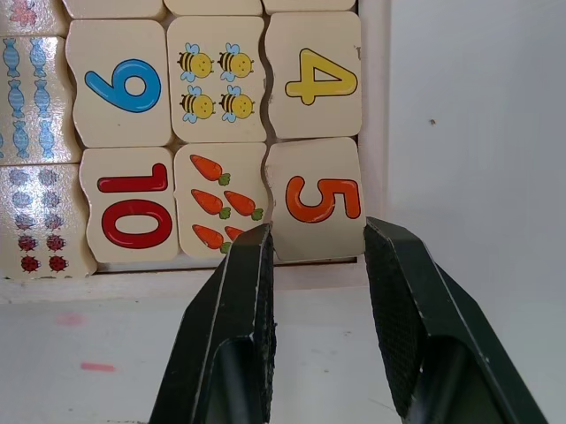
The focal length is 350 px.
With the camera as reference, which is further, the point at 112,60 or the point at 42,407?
the point at 42,407

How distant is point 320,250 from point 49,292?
8.9 centimetres

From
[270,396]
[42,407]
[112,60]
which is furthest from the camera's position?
[42,407]

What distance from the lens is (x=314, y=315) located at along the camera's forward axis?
116 mm

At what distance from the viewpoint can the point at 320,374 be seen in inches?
4.74

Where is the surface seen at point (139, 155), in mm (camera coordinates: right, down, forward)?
(-42, -16, 102)

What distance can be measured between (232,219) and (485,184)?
8.2 cm

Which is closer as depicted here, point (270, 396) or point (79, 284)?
point (270, 396)

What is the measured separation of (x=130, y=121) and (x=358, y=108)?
6.7 cm

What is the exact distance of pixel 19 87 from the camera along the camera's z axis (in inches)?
3.80

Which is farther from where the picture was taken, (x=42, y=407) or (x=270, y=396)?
(x=42, y=407)

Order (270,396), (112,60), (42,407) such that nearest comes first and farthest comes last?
1. (270,396)
2. (112,60)
3. (42,407)

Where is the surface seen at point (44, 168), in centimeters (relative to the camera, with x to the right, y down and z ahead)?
(-7.0, -1.3, 10.1)

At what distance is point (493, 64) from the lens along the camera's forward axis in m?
0.10

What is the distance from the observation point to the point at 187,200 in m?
0.10

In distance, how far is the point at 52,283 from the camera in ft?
0.36

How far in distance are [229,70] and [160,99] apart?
0.02 meters

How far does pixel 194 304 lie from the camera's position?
6.7 cm

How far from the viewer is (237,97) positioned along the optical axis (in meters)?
0.10

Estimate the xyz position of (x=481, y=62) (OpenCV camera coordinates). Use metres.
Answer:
(0.061, -0.045, 0.103)

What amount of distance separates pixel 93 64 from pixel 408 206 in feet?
0.34

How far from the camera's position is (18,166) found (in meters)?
0.10
